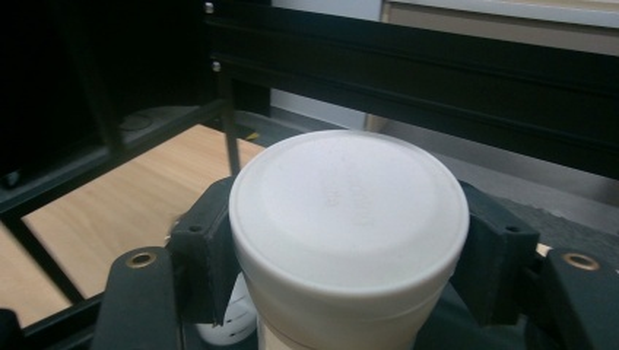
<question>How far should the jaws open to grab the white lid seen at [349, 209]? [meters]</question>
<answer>0.056 m</answer>
